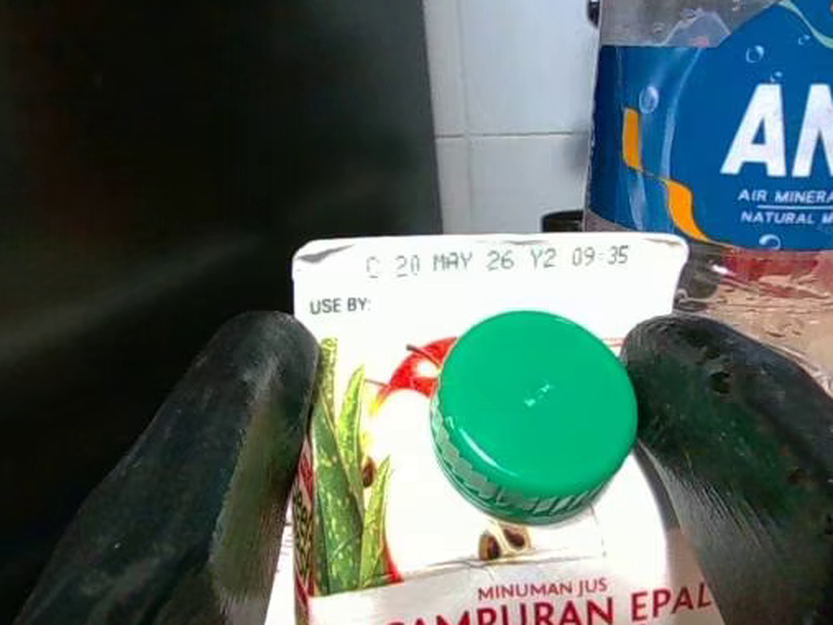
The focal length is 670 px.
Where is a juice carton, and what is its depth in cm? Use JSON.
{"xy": [500, 563], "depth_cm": 9.1}
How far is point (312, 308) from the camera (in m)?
0.104
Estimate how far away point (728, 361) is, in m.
0.077
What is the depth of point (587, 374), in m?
0.093
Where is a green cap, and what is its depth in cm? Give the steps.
Position in the image: (533, 415)
Endpoints: (466, 499), (590, 333)
Span in the image = √((590 − 466)² + (499 − 333)²) = 207 px
Physical span ≈ 3.0 cm
Depth = focal length × physical span ÷ span in the image = 670 × 3.0 ÷ 207 = 9.7 cm
